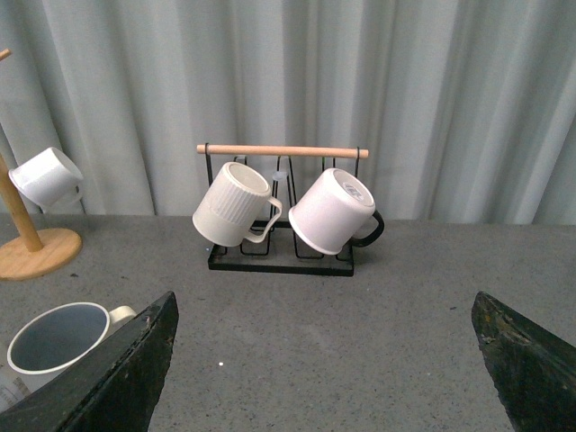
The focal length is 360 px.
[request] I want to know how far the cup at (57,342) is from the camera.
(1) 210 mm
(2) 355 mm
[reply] (2) 355 mm
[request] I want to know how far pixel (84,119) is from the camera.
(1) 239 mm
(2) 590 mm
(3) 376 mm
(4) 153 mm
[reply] (2) 590 mm
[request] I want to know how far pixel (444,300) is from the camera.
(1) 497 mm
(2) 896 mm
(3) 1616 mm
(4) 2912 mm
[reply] (1) 497 mm
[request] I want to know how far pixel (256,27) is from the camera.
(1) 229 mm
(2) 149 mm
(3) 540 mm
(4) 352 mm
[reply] (3) 540 mm
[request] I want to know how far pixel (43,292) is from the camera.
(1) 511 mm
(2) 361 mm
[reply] (1) 511 mm
